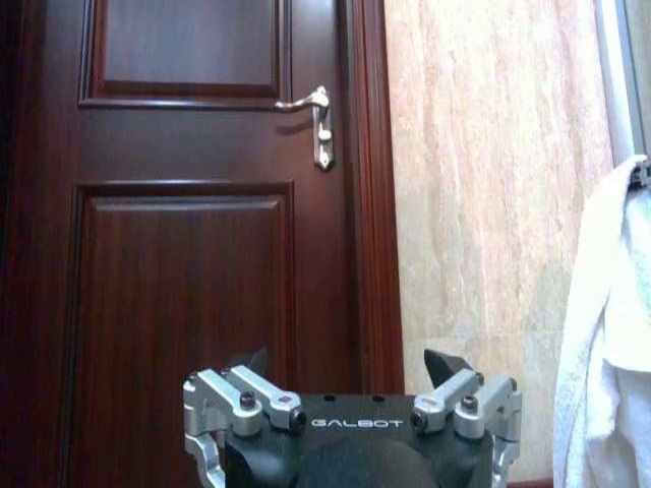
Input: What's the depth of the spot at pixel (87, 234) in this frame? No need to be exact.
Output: 66 cm
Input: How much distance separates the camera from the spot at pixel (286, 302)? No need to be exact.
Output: 69 cm
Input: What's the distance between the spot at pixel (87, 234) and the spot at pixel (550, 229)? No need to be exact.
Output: 94 cm
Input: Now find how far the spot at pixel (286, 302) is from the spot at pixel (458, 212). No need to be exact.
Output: 37 cm
